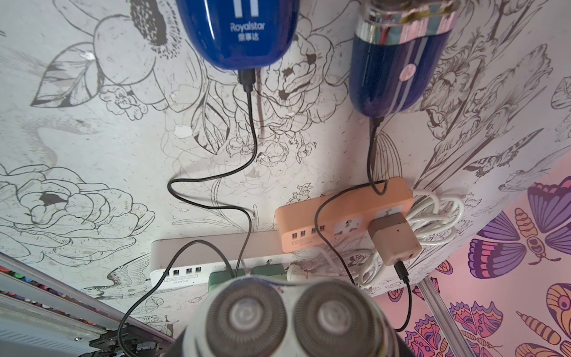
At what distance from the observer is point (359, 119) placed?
0.214 meters

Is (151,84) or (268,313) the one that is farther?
(151,84)

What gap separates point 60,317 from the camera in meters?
0.331

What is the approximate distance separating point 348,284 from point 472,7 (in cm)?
19.9

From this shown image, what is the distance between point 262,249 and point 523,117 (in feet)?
1.077

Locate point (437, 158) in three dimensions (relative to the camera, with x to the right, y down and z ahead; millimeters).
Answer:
(179, -21, 291)

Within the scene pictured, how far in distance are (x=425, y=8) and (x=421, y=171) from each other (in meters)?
0.209

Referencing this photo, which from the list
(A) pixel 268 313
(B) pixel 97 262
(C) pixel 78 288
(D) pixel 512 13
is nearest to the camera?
(A) pixel 268 313

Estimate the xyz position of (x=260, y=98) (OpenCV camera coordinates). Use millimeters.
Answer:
(-17, -52, 177)

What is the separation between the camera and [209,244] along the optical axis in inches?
10.79

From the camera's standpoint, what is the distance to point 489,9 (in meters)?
0.172

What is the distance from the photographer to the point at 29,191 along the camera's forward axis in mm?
183

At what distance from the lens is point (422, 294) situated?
81.3 cm

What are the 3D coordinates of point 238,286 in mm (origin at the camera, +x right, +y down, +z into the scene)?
(-13, 29, 71)

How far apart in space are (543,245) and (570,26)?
44.1 cm

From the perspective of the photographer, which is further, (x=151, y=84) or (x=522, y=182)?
(x=522, y=182)

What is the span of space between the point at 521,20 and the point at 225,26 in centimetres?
22.0

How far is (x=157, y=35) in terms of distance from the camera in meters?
0.135

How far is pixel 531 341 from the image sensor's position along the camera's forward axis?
518mm

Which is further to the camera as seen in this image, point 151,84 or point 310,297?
point 151,84

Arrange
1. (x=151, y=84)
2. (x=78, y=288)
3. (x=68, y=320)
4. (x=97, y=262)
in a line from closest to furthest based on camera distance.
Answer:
(x=151, y=84) → (x=97, y=262) → (x=78, y=288) → (x=68, y=320)

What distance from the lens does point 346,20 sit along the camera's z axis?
153 millimetres

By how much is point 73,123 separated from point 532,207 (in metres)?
0.689
